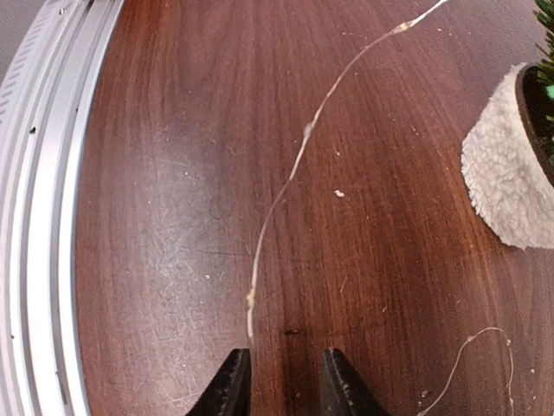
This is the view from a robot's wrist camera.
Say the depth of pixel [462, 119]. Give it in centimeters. 17.5 centimeters.
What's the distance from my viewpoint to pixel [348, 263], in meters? It's roughly 0.144 meters from the lens.
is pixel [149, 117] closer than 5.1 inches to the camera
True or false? False
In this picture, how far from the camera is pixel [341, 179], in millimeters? 157 millimeters from the camera.
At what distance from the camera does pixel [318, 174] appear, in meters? Its depth is about 0.158 meters.
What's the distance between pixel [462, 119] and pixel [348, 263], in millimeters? Close to 135 millimeters.
